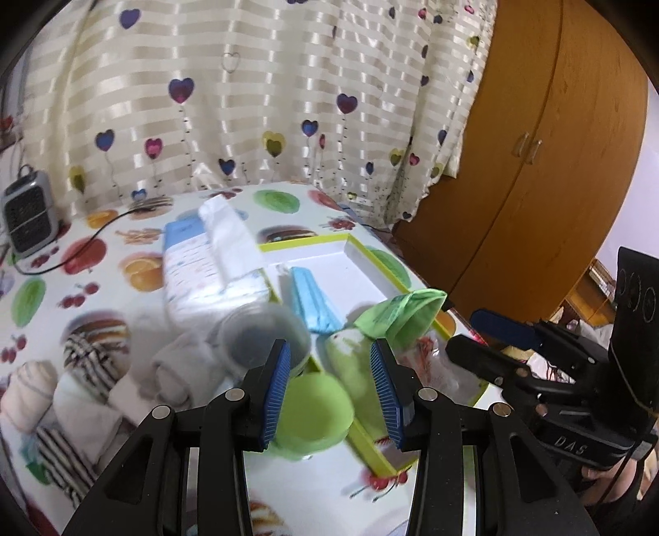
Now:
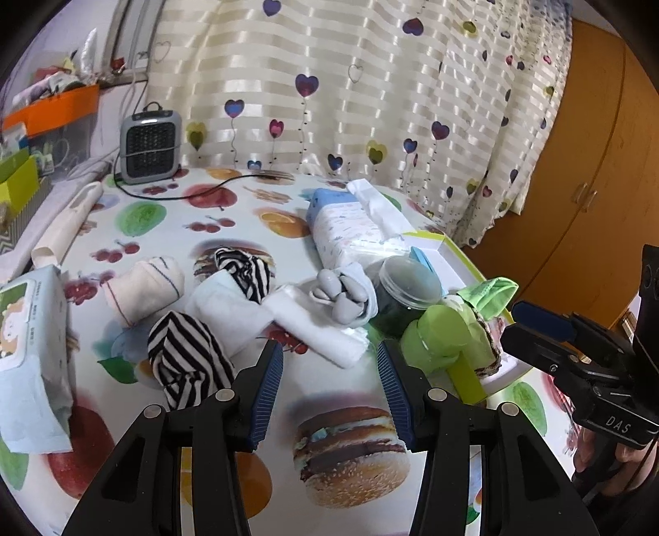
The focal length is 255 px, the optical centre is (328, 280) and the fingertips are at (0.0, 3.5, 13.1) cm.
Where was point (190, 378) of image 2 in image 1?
[68, 491]
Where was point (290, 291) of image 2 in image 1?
[130, 381]
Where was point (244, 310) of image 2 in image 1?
[87, 417]
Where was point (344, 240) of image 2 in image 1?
[174, 303]
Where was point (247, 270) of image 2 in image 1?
[85, 368]
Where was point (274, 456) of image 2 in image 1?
out of view
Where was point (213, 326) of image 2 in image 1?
[71, 437]
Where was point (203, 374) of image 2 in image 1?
[74, 489]
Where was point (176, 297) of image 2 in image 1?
[49, 402]
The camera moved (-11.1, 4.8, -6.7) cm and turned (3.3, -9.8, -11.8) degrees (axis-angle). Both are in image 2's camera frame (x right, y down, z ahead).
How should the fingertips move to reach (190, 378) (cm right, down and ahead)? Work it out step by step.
In image 1: (68, 491)
Lens distortion: too large to triangulate
Depth by eye ≈ 14.2 cm
Right of the camera ≈ -9.2 cm
Down from the camera ≈ 6.5 cm
Offset = (right, down, depth) - fingertips = (-9.2, 6.5, 14.2) - (0.0, 3.5, 13.1) = (-9.2, 3.0, 1.1) cm
Between the fingers? no
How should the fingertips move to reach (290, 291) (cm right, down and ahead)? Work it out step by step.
In image 1: (130, 381)
Lens distortion: too large to triangulate
Depth by eye ≈ 24.2 cm
Right of the camera = (x - centre x) × depth / focal length = (290 - 328) × 24.2 / 255 = -3.6 cm
Down from the camera = (y - centre y) × depth / focal length = (291 - 280) × 24.2 / 255 = 1.0 cm
Offset = (right, down, depth) - fingertips = (-3.6, 1.0, 24.2) - (0.0, 3.5, 13.1) = (-3.6, -2.5, 11.1) cm
Between the fingers? no
